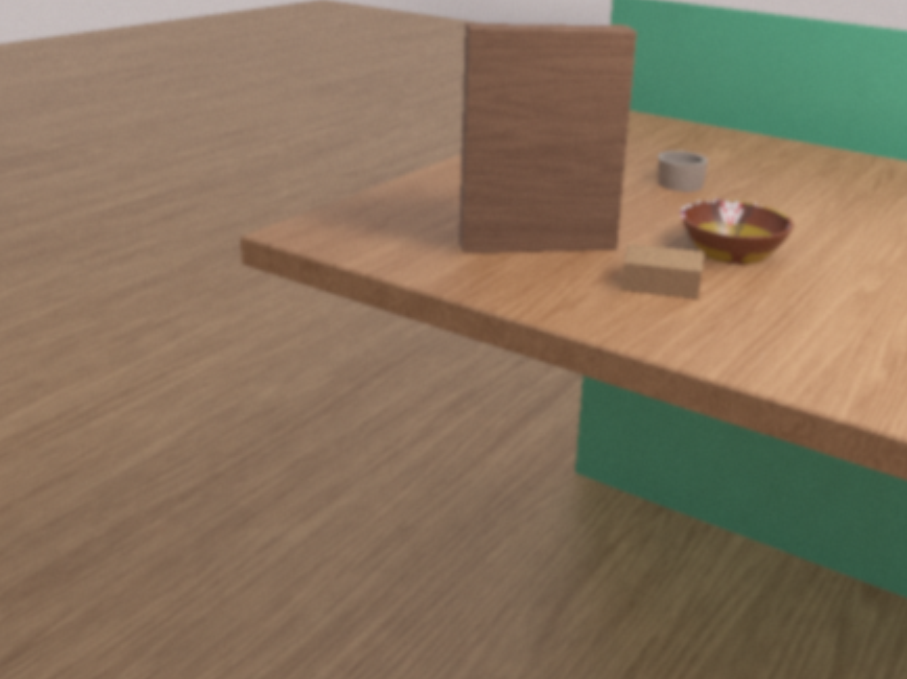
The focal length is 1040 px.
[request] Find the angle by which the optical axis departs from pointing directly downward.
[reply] ~64°
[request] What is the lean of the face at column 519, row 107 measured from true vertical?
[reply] ~0°
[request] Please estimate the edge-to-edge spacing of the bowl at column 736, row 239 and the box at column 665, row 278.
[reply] ~3.3 cm
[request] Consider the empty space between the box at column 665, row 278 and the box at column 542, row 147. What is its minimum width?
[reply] ~5.1 cm
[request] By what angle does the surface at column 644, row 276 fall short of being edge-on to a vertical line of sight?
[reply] ~1°
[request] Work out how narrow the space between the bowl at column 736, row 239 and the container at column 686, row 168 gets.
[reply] ~12.9 cm
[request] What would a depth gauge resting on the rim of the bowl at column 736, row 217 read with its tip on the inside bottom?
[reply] ~3.1 cm
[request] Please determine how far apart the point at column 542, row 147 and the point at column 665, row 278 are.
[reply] ~16.3 cm
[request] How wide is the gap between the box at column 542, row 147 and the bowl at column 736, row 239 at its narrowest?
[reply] ~5.9 cm
